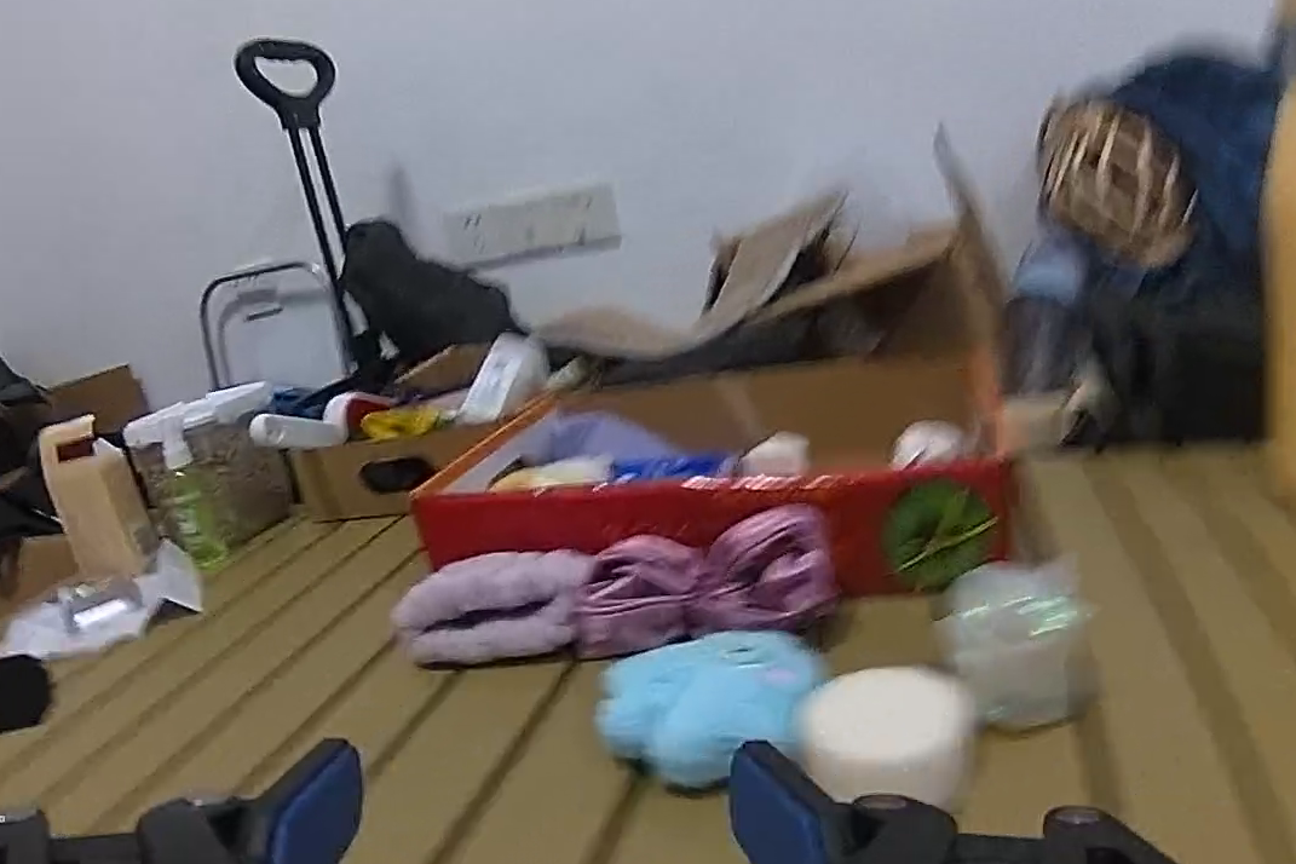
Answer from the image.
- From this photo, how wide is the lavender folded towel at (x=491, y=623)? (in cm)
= 5.2
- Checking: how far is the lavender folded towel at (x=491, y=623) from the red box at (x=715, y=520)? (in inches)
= 4.7
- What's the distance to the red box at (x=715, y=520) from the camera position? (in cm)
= 43.2
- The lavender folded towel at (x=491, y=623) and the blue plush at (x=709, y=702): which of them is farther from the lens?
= lavender folded towel
